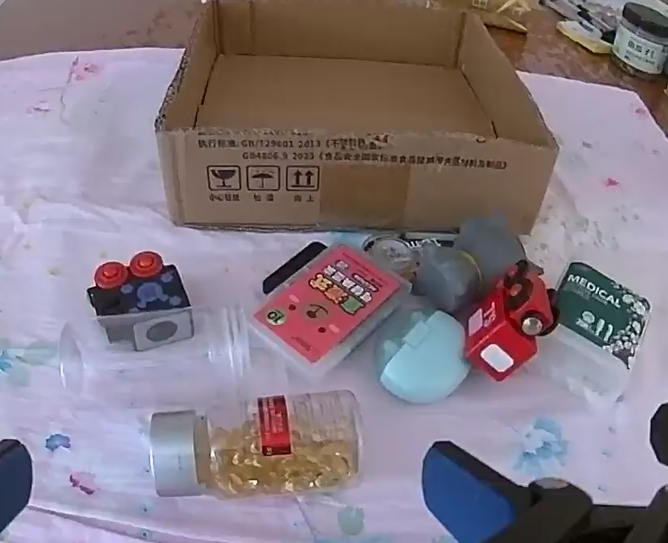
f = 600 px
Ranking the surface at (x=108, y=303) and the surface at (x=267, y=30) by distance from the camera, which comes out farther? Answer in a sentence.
I'd go with the surface at (x=267, y=30).
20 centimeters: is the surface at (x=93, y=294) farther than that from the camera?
yes
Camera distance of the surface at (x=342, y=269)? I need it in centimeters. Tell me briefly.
Roughly 34.6 centimeters from the viewpoint.
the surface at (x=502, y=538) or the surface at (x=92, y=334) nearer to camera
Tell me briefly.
Should be the surface at (x=502, y=538).
